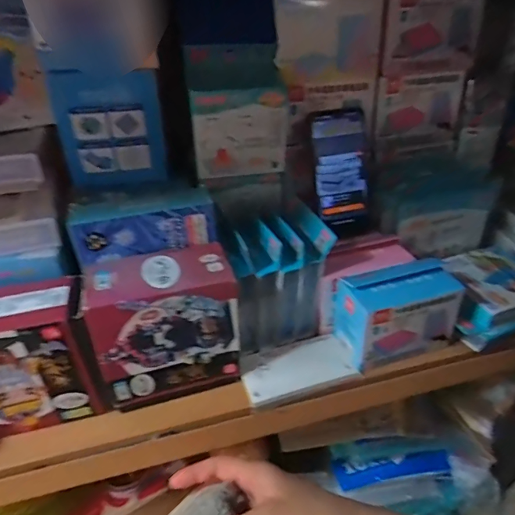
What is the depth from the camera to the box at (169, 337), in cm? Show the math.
Opposite edges: (87, 329), (237, 287)
Actual span across the line of sight ≈ 16.7 cm
Span in the image = sqrt((237 - 87)^2 + (329 - 287)^2) = 156 px
Focal length ≈ 430 px
Depth = focal length * actual span / span in the image = 430 * 16.7 / 156 = 46.0 cm
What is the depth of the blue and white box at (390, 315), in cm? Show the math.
Opposite edges: (332, 331), (464, 288)
Actual span across the line of sight ≈ 16.5 cm
Span in the image = sqrt((464 - 332)^2 + (331 - 288)^2) = 139 px
Depth = focal length * actual span / span in the image = 430 * 16.5 / 139 = 51.0 cm
